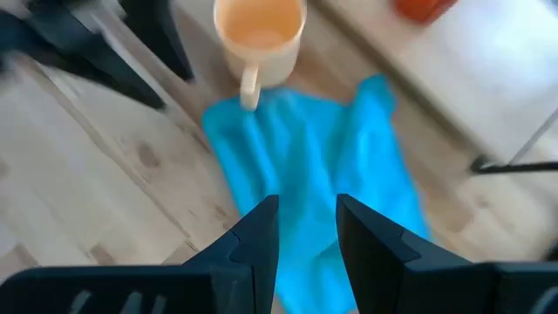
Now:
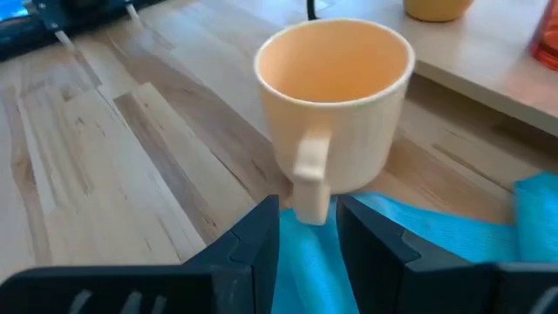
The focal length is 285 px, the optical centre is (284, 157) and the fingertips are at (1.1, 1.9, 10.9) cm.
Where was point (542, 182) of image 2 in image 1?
[372, 86]
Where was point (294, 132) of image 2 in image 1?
[239, 62]
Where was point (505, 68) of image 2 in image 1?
[373, 8]
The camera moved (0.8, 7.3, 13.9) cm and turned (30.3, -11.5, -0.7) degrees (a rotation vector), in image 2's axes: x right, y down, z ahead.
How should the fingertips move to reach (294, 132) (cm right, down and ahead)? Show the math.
Match in image 1: (239, 62)
Lens distortion: small
Corrected for the turn = (239, 62) rotated by (-30.3, 11.5, 0.7) degrees = (299, 217)
Parallax in y = 217 - 132 = 85 px
Pixels from centre = 217 - 157 = 60 px
Depth = (focal length * move down - pixels from centre * move ahead) / parallax = (285 * 7.3 - 60 * 13.9) / 85 = (2080.5 - 834) / 85 = 1246.5 / 85 = 14.7 cm
Right of the camera = (x - centre x) * depth / focal length = (294 - 284) * 14.7 / 285 = 0.5 cm
Down from the camera = (y - centre y) * depth / focal length = (132 - 157) * 14.7 / 285 = -1.3 cm
Offset = (right, down, depth) - fingertips = (0.5, -1.3, 14.7) - (1.1, 1.9, 10.9) = (-0.6, -3.2, 3.8) cm
Between the fingers? no
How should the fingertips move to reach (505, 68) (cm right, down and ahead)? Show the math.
Match in image 1: (373, 8)
Lens distortion: small
Corrected for the turn = (373, 8) rotated by (-30.3, 11.5, 0.7) degrees = (427, 167)
Parallax in y = 167 - 68 = 99 px
Pixels from centre = 167 - 157 = 10 px
Depth = (focal length * move down - pixels from centre * move ahead) / parallax = (285 * 7.3 - 10 * 13.9) / 99 = (2080.5 - 139) / 99 = 1941.5 / 99 = 19.6 cm
Right of the camera: about 15.4 cm
Down from the camera: about -6.2 cm
Offset = (right, down, depth) - fingertips = (15.4, -6.2, 19.6) - (1.1, 1.9, 10.9) = (14.3, -8.1, 8.7) cm
Between the fingers? no
